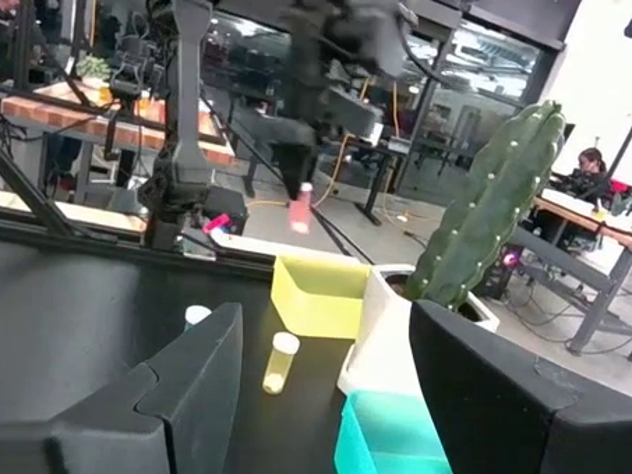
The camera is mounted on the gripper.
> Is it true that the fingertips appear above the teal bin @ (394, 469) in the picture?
yes
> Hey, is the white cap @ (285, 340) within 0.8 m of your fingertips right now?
yes
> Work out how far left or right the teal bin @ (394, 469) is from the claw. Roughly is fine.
right 0.08 m
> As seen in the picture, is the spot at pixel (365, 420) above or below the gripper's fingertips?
below
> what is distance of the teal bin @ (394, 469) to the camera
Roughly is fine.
0.42 m
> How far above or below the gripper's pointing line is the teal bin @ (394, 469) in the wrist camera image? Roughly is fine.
down 0.28 m
